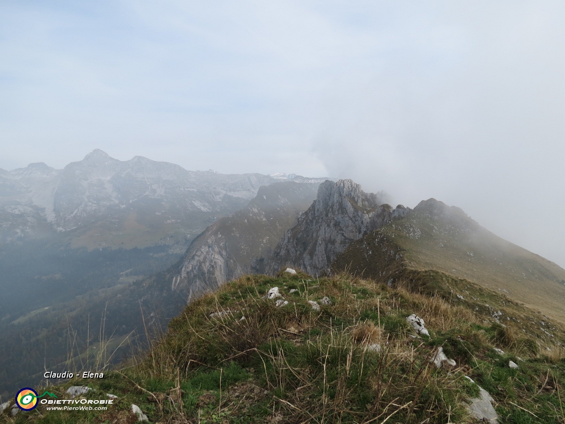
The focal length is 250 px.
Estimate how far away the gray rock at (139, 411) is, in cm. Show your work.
Opposite edges: (131, 404), (147, 422)
True size: about 38.7 cm
Apparent size = sqrt((147 - 131)^2 + (422 - 404)^2) = 24 px
Distance from the camera = focal length * true size / apparent size = 250 * 38.7 / 24 = 403.1 cm
